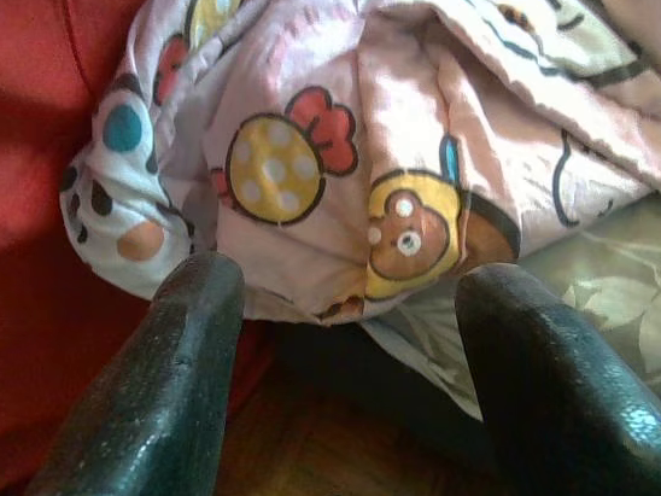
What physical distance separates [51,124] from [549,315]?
0.296 m

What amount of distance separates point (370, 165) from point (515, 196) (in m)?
0.085

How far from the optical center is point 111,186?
0.289 m

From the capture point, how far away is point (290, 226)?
1.007ft

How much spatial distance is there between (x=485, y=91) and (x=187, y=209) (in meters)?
0.210

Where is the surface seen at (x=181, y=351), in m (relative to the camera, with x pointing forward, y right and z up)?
(0.063, -0.020, -0.014)

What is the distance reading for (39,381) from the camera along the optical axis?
35.3cm

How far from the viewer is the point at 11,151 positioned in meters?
0.259

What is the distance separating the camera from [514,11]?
328 mm

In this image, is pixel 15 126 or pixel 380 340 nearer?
pixel 15 126

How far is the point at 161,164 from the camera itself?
0.310 meters

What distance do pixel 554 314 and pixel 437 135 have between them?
8.89 inches

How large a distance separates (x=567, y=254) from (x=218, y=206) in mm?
229

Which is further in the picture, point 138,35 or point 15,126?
point 138,35

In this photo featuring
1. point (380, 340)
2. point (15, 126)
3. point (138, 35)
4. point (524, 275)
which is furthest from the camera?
point (380, 340)

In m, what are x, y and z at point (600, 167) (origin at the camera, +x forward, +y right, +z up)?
(0.302, 0.165, 0.050)

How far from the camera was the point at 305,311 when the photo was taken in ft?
1.105

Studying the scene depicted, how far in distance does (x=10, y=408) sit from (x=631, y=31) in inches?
20.11

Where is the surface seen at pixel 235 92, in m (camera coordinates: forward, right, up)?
(0.314, -0.062, 0.101)

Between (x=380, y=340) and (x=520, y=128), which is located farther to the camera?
(x=380, y=340)

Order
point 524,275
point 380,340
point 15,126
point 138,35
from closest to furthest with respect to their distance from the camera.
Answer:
point 524,275, point 15,126, point 138,35, point 380,340

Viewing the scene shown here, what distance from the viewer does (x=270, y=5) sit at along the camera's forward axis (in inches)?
13.31

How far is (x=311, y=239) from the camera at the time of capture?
0.307 metres
